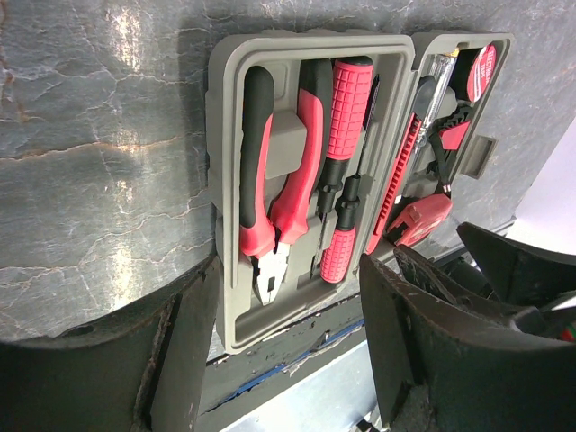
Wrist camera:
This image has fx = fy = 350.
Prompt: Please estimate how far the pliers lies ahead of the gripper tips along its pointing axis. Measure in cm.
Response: 3.8 centimeters

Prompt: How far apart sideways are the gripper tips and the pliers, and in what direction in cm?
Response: 1.2 centimeters left

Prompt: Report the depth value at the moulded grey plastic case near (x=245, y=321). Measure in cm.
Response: 25.3 centimeters

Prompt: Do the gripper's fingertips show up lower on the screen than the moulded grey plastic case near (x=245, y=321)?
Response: no

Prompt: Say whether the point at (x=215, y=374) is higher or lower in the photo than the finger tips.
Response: lower

